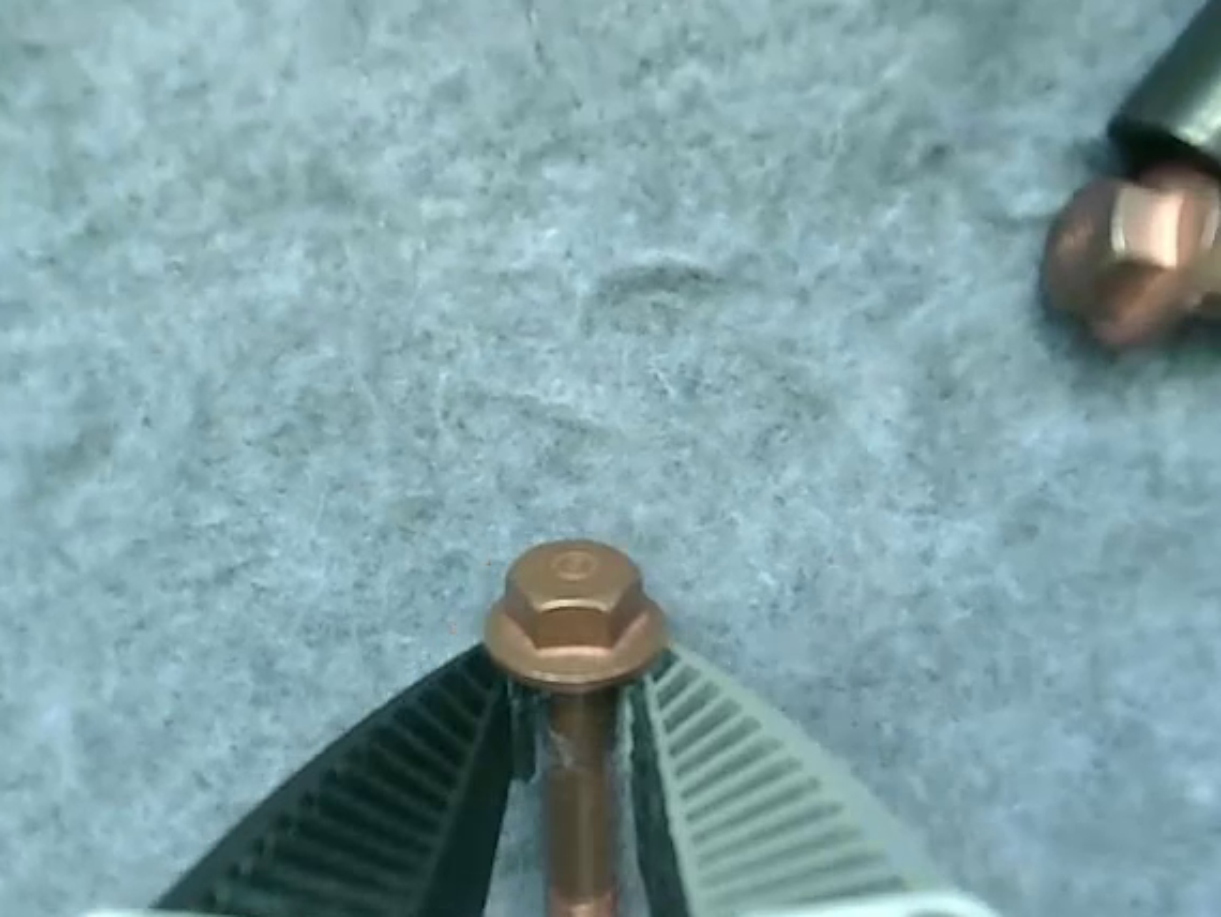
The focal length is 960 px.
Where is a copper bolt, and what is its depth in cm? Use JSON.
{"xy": [1142, 256], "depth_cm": 9.8}
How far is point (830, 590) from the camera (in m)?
0.125
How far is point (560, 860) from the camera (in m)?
0.121
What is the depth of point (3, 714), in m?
0.139
